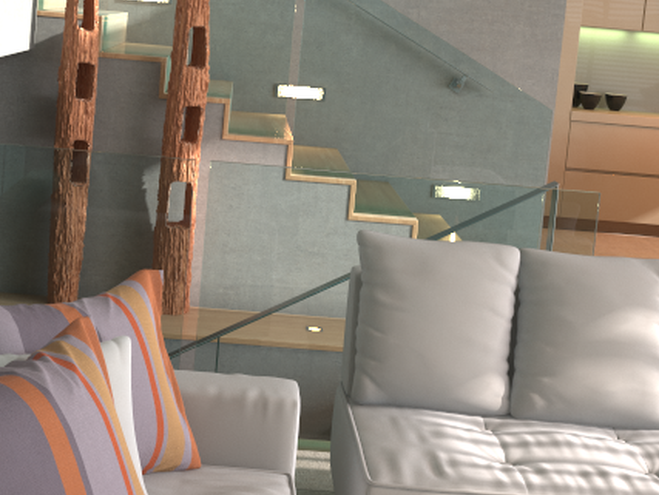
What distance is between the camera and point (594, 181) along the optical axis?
404 inches

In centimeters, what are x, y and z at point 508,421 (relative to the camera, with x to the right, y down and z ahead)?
(52, 50, 400)

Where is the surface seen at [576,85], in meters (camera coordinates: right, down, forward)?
(1.90, -1.25, 10.52)

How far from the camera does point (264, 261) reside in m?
4.64

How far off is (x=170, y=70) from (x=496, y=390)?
3156 millimetres

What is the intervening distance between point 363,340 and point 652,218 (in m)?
6.80

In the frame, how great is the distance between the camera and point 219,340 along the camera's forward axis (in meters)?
4.68

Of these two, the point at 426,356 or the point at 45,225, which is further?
the point at 45,225

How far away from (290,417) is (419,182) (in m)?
1.46

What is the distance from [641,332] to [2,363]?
6.60 ft

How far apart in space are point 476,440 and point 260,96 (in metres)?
3.24

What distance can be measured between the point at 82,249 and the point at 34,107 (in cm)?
211

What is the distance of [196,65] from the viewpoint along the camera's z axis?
6415 mm

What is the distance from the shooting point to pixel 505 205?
465 cm

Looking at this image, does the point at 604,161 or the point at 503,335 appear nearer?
the point at 503,335

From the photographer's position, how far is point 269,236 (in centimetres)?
462

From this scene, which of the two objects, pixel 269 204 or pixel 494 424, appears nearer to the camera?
pixel 494 424

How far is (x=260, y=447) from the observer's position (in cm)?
337

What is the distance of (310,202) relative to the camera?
4610 millimetres

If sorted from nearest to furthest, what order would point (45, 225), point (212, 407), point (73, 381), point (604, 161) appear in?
point (73, 381) < point (212, 407) < point (45, 225) < point (604, 161)

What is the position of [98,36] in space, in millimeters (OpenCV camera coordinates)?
(-1110, -1013, 6457)

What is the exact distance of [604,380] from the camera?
3.98 m

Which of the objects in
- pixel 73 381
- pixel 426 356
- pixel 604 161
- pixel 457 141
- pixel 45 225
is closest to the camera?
pixel 73 381
